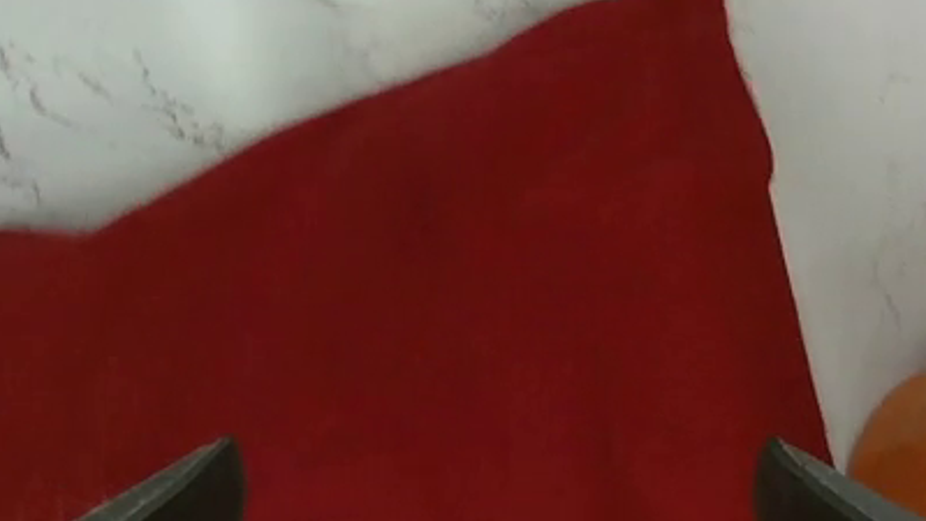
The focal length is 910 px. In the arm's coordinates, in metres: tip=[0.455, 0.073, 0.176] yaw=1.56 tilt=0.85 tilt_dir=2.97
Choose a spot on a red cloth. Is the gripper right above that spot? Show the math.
Red cloth: at (464, 436)
Going straight down, the gripper lands at: (417, 396)
Offset right in the picture ≈ 0.015 m
Offset up in the picture ≈ -0.013 m
Picture right, in the arm's axes = (cos(yaw), sin(yaw)) = (cos(1.56), sin(1.56)) = (0.011, 1.000)
Picture up, in the arm's axes = (-sin(yaw), cos(yaw)) = (-1.000, 0.011)
Move = offset right × picture right + offset up × picture up = 0.015 × (0.011, 1.000) + (-0.013) × (-1.000, 0.011) = (0.013, 0.015) m
Goal = tip + move = (0.455, 0.073) + (0.013, 0.015) = (0.468, 0.088) m
Length of the move = √(0.013² + 0.015²) = 0.01985 m
Lined up (within 0.02 m)? 0.01985 < 0.02, so yes
